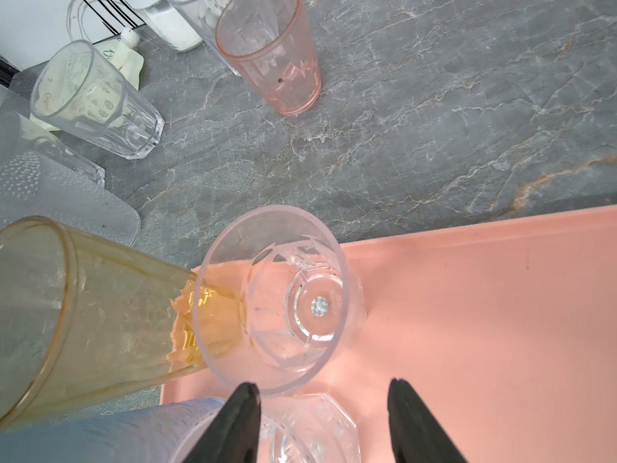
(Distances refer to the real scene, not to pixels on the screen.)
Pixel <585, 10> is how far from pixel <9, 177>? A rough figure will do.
Around 19 in.

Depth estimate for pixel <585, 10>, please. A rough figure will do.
I'd say 8 in.

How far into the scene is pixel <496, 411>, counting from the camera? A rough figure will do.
Pixel <496, 411> sits about 6 in away.

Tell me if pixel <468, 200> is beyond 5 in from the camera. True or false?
true

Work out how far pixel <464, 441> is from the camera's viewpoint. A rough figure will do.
It's about 7 in away.

